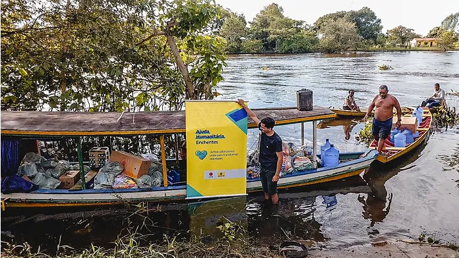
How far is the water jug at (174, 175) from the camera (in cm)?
762.5
